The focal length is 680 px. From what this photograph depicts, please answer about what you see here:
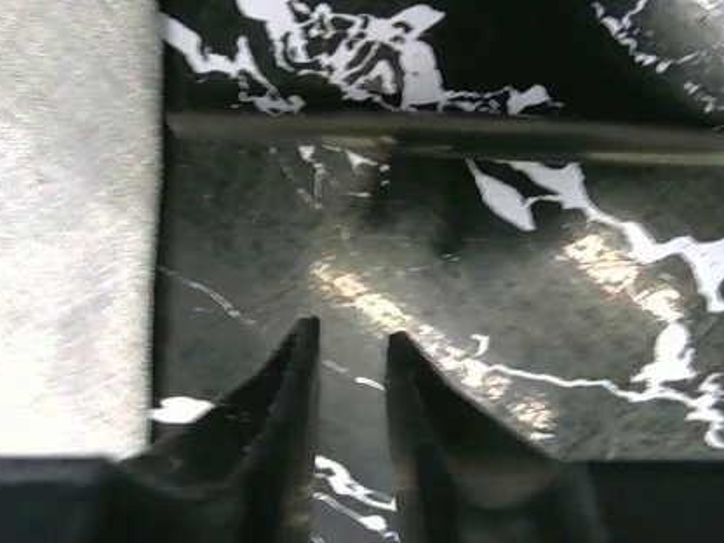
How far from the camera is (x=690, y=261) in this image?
142mm

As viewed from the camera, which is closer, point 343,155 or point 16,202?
point 343,155

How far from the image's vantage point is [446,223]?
0.153 m

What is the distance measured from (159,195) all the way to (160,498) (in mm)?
134

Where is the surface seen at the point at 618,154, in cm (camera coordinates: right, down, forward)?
(5.0, -2.3, 13.3)

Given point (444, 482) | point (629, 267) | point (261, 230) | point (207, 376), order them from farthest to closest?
point (207, 376), point (261, 230), point (629, 267), point (444, 482)

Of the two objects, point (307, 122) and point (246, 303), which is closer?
point (307, 122)

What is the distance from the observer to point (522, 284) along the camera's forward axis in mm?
156

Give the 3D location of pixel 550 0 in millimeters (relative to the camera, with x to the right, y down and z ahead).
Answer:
(34, -49, 121)

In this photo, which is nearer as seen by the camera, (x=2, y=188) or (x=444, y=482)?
(x=444, y=482)

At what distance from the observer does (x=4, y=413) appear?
9.67 inches

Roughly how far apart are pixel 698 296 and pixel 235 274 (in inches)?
4.36

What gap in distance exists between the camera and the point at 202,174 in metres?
0.165

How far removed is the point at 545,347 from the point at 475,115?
6.0 centimetres

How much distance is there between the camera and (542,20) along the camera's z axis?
124mm

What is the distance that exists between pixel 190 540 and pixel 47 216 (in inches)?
6.06

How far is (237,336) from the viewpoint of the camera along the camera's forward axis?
19.2 centimetres

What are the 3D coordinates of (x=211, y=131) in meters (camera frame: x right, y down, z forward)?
(-0.035, -0.033, 0.157)

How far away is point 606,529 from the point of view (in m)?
0.037

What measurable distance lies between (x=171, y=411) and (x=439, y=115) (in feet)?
0.447

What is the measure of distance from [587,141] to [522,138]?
0.041 ft

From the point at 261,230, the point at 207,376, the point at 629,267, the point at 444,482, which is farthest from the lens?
the point at 207,376

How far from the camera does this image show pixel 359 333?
0.178m
